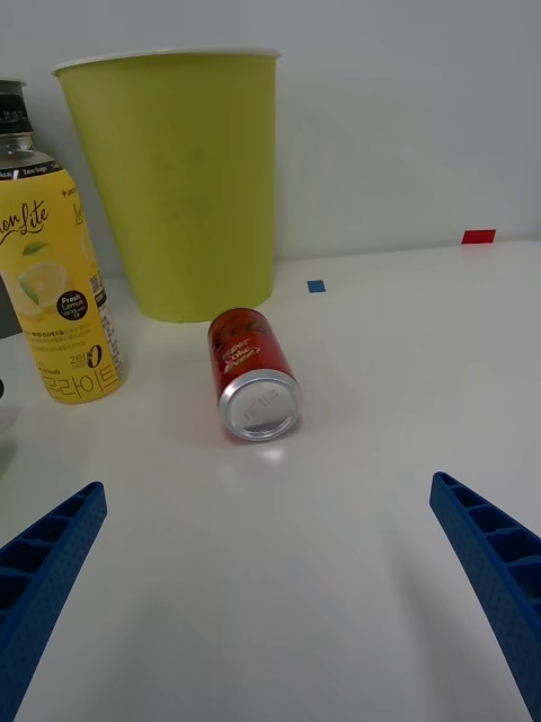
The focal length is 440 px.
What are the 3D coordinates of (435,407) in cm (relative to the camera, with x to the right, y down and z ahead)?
(11.6, 3.2, 30.6)

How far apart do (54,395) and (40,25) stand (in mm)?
402

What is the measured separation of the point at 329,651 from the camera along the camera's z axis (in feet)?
0.579

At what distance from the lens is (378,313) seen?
44.4cm

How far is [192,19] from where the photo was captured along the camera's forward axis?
46.2 centimetres

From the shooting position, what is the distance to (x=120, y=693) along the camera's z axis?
6.67 inches

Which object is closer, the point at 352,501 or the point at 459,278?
the point at 352,501

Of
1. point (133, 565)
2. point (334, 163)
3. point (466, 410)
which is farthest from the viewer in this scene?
point (334, 163)

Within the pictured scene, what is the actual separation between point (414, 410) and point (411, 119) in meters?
0.399

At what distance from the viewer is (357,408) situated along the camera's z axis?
31.2 centimetres

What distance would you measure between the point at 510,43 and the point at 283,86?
10.15 inches

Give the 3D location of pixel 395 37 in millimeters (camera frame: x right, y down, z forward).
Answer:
(139, -357, 482)

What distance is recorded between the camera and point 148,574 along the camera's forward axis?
21.2cm

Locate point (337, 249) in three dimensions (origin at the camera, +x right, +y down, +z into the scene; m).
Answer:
(0.094, -0.154, 0.605)

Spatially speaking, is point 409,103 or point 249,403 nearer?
point 249,403

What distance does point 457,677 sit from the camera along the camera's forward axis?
6.51 inches

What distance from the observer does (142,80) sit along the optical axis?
329mm

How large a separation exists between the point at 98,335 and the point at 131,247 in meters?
0.137

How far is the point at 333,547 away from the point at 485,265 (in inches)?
17.62

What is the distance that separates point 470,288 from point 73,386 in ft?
1.336

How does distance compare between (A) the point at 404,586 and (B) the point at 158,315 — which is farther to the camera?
(B) the point at 158,315

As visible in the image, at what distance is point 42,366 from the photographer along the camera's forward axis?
0.324 metres

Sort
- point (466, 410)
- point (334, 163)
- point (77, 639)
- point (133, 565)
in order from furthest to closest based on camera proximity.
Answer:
point (334, 163)
point (466, 410)
point (133, 565)
point (77, 639)
